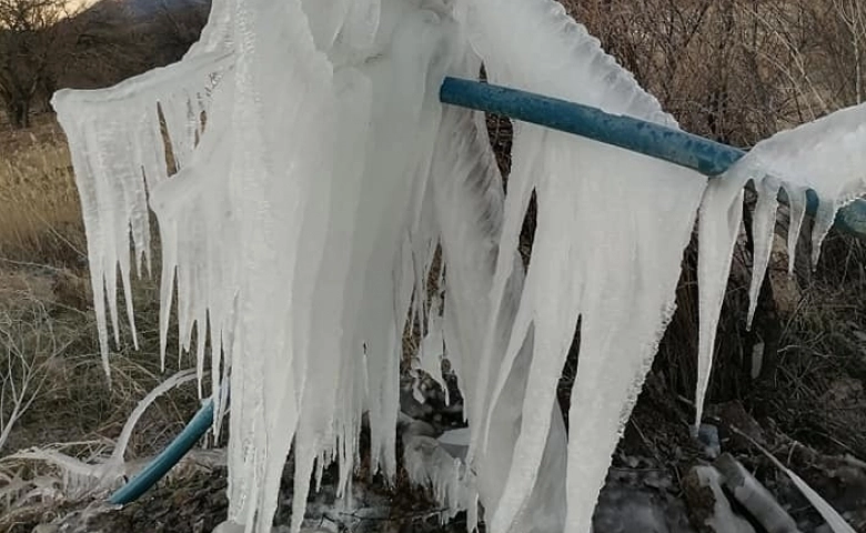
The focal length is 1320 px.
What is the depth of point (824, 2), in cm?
457.3
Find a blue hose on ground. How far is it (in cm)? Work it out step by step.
Pixel: (167, 458)
Edge pixels: (114, 504), (212, 412)
Span in the image = sqrt((212 - 114)^2 + (504 - 412)^2) = 134 px
Real span ≈ 36.0 cm
Depth = focal length * real span / span in the image = 1320 * 36.0 / 134 = 354.6 cm
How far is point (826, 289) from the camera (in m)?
4.239
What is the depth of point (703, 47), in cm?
396.9
